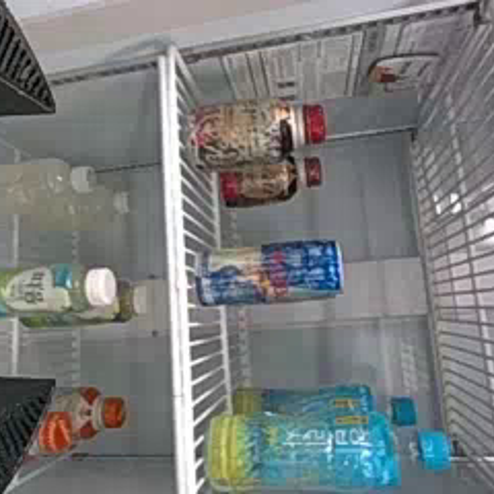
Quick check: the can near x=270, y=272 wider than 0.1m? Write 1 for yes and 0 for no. 0
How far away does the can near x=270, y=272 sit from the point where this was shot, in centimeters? 39.7cm or so.
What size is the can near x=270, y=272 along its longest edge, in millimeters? Approximately 132mm.
